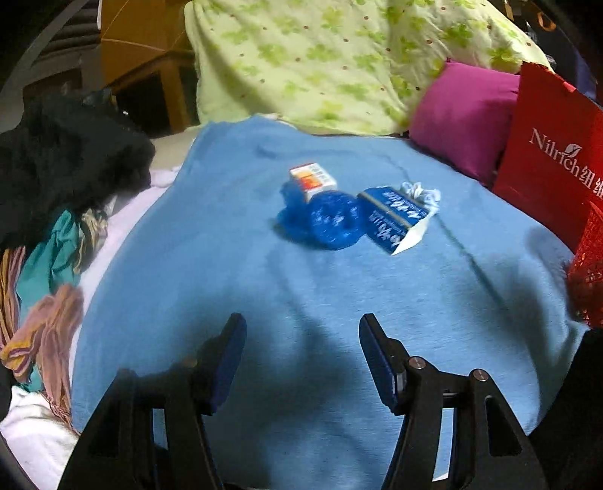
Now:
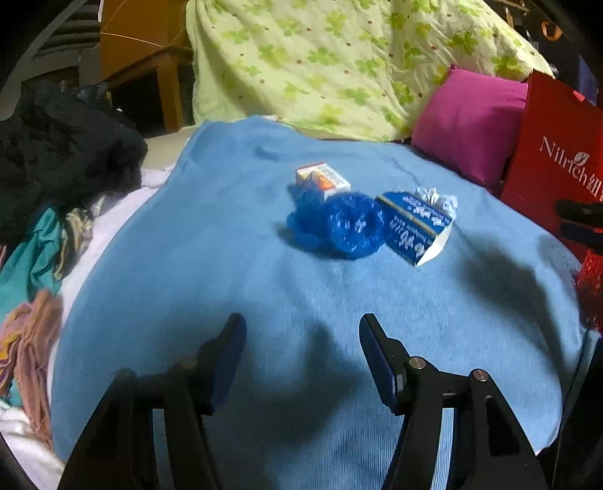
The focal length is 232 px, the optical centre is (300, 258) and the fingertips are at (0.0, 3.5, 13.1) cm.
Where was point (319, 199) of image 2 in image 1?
[302, 198]
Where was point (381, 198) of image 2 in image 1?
[362, 194]
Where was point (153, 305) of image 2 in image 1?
[162, 298]
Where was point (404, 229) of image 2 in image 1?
[382, 222]
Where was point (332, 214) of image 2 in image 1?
[314, 211]
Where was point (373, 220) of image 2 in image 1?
[348, 215]
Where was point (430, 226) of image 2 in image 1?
[405, 219]
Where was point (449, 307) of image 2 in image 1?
[419, 292]
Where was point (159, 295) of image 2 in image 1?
[168, 289]
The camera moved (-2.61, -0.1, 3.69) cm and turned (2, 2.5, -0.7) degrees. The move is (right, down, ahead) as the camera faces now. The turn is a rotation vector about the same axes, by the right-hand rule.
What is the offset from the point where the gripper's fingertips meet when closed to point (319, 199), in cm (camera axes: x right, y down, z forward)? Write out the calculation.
In image 1: (302, 198)
Lens distortion: small
Without the rotation = (302, 198) rotated by (-2, -2.5, 0.7) degrees = (293, 207)
Shift in x = 293 - 319 = -26 px
Pixels from centre = 293 - 300 = -7 px
Depth = (focal length × move right - pixels from centre × move ahead) / shift = (232 × (-2.61) - (-7) × 3.69) / (-26) = (-605.52 - (-25.83)) / (-26) = -579.69 / (-26) = 22.3 cm
Right of the camera ≈ 1.9 cm
Down from the camera ≈ -5.9 cm
Offset = (right, down, depth) - fingertips = (1.9, -5.9, 22.3) - (0.0, 3.5, 13.1) = (1.9, -9.4, 9.2) cm
Between the fingers? no
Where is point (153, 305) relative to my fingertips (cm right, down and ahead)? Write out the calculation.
In image 1: (162, 298)
Lens distortion: too large to triangulate
Depth by eye ≈ 19.6 cm
Right of the camera ≈ -14.9 cm
Down from the camera ≈ 4.7 cm
Offset = (right, down, depth) - fingertips = (-14.9, 4.7, 19.6) - (0.0, 3.5, 13.1) = (-14.9, 1.2, 6.5) cm
Between the fingers? no
